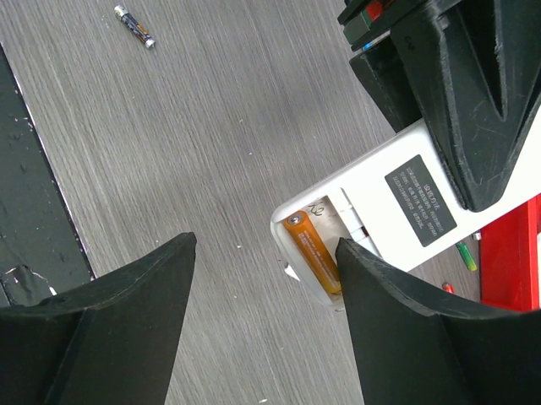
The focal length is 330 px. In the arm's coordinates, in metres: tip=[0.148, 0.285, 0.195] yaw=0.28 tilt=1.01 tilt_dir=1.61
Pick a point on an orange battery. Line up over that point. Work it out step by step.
Orange battery: pixel (299, 225)
Going straight down, the gripper lands at: (265, 242)
Offset right in the image ~ 0.009 m
Offset up in the image ~ 0.008 m
Image right, in the arm's axes = (cos(yaw), sin(yaw)) = (cos(0.28), sin(0.28)) = (0.961, 0.276)
Image up, in the arm's axes = (-sin(yaw), cos(yaw)) = (-0.276, 0.961)
Move = offset right * image right + offset up * image up = 0.009 * (0.961, 0.276) + 0.008 * (-0.276, 0.961) = (0.006, 0.010) m
New position = tip + move = (0.148, 0.285) + (0.006, 0.010) = (0.154, 0.295) m
Length of the move = sqrt(0.006**2 + 0.010**2) = 0.012 m
Lined up to begin with (within 0.02 m)? 0.012 < 0.02, so yes
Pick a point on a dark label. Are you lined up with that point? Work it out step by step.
Dark label: pixel (412, 185)
Going straight down, the gripper lands at: (265, 242)
Offset right in the image ~ 0.048 m
Offset up in the image ~ 0.024 m
Image right, in the arm's axes = (cos(yaw), sin(yaw)) = (cos(0.28), sin(0.28)) = (0.961, 0.276)
Image up, in the arm's axes = (-sin(yaw), cos(yaw)) = (-0.276, 0.961)
Move = offset right * image right + offset up * image up = 0.048 * (0.961, 0.276) + 0.024 * (-0.276, 0.961) = (0.040, 0.036) m
New position = tip + move = (0.148, 0.285) + (0.040, 0.036) = (0.188, 0.321) m
Length of the move = sqrt(0.040**2 + 0.036**2) = 0.054 m
Lined up (within 0.02 m)? 0.054 >= 0.02, so no
